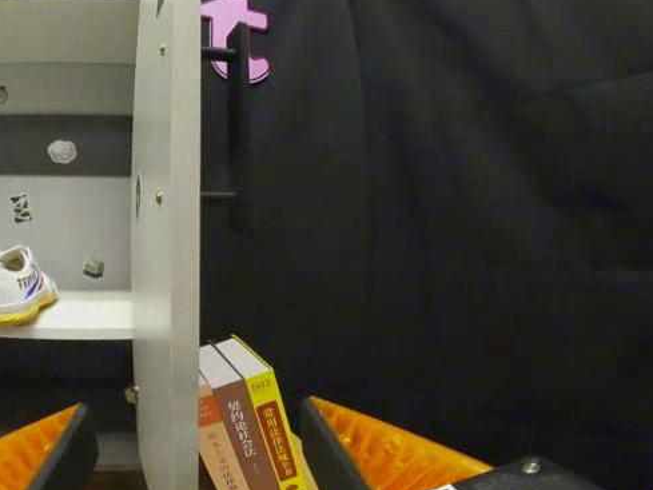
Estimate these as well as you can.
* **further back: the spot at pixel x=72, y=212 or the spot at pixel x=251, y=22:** The spot at pixel x=251, y=22.
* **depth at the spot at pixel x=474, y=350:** 35 inches.
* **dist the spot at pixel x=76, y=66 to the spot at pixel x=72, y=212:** 12 inches.
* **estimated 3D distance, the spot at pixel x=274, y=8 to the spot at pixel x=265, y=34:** 4 inches.
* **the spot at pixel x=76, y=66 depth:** 24 inches.
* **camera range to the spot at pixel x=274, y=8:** 38 inches.
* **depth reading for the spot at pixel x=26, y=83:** 22 inches.
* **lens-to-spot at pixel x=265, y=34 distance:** 38 inches.
